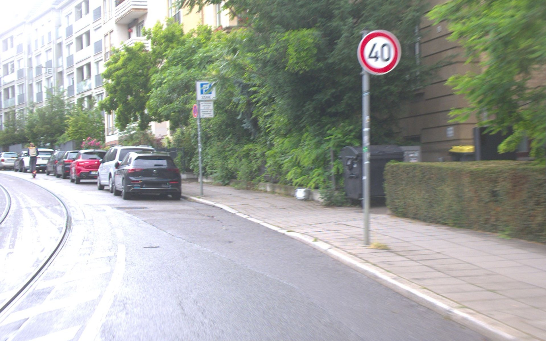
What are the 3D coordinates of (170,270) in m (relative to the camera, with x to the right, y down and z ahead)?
(-1.36, 1.40, 13.19)

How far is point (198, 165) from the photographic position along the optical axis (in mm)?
42903

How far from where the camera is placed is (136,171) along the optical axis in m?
29.2

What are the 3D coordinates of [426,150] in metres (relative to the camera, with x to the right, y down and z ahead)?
(4.42, -0.47, 27.75)

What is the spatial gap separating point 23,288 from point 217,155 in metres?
26.1

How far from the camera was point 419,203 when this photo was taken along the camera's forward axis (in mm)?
17215

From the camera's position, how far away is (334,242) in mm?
15784

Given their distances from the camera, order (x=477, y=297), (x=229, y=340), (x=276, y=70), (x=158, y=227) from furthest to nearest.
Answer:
(x=276, y=70), (x=158, y=227), (x=477, y=297), (x=229, y=340)

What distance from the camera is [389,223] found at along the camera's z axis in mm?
19725

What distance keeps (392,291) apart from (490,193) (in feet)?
15.2

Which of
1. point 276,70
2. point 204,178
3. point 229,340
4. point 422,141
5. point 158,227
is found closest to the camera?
point 229,340

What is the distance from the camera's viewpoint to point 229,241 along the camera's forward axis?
17.7 metres

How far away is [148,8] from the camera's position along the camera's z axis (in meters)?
64.9

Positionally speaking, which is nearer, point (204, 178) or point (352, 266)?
point (352, 266)

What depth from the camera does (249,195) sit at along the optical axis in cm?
3185

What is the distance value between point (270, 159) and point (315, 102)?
6357 mm

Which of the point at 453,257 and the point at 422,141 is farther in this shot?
the point at 422,141

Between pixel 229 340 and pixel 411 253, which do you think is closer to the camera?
pixel 229 340

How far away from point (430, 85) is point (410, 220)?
657cm

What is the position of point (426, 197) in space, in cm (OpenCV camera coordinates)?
(270, 52, 1689)

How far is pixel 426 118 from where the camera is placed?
2673cm

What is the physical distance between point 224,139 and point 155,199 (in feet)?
24.6

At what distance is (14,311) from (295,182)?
15695 millimetres
